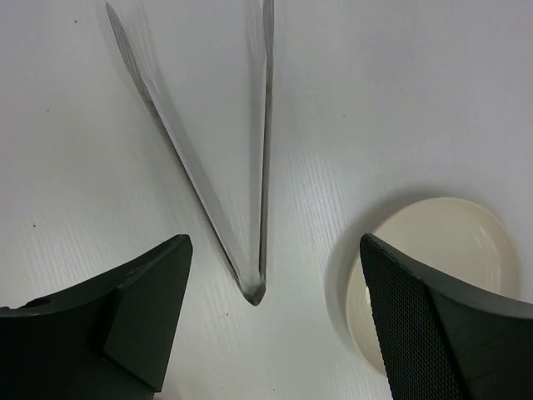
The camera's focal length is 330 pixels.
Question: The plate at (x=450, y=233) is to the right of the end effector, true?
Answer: Yes

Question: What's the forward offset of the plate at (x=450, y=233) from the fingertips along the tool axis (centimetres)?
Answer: ~11.3 cm

